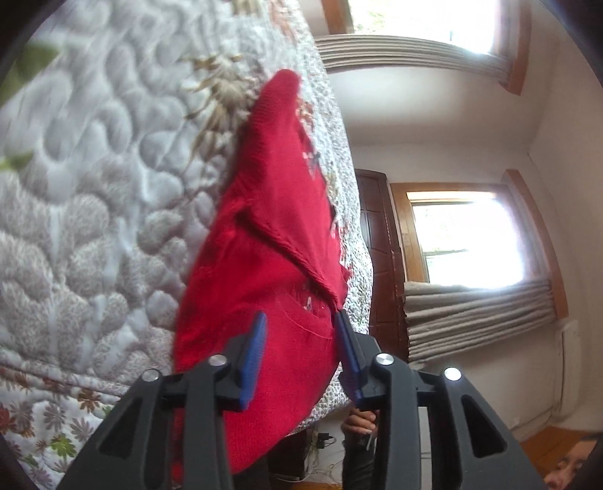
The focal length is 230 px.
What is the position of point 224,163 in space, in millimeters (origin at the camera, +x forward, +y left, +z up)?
(141, 52, 62)

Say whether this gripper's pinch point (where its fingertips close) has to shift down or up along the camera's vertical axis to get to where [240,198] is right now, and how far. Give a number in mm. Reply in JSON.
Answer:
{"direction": "up", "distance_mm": 73}

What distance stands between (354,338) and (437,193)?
222.6 centimetres

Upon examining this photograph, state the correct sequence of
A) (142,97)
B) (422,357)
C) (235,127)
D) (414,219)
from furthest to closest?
1. (414,219)
2. (422,357)
3. (235,127)
4. (142,97)

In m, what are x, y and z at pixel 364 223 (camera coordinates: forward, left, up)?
(1.713, -0.481, 0.254)

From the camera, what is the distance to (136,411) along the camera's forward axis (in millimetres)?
49

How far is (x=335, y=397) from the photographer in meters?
0.600

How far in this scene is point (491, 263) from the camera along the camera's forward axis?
1.515 meters

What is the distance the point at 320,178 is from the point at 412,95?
79.99 inches

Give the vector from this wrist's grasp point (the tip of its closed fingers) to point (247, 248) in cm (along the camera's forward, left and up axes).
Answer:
(3.0, 3.8, 4.1)

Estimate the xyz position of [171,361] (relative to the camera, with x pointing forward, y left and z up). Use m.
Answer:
(0.104, 0.072, -0.058)

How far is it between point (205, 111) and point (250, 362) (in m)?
0.135

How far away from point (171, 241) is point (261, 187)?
0.246ft

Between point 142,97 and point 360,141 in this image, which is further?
point 360,141

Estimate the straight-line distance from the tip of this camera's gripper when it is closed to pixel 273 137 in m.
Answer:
0.130

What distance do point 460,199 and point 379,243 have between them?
43.06 inches

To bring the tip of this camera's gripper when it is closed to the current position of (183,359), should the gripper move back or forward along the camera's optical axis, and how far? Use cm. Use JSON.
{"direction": "back", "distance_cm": 2.1}

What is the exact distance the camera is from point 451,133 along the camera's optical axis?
186.4 cm

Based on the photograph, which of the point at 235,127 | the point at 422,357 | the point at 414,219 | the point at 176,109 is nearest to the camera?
the point at 176,109

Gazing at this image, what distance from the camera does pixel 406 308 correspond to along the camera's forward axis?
1.376m

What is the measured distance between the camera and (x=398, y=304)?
1437 mm

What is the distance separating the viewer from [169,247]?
0.107 m

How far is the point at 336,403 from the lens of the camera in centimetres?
59.4

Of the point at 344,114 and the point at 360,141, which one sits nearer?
the point at 344,114

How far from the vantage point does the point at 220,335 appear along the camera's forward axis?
0.441 ft

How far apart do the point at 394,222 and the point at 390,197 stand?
27.9 cm
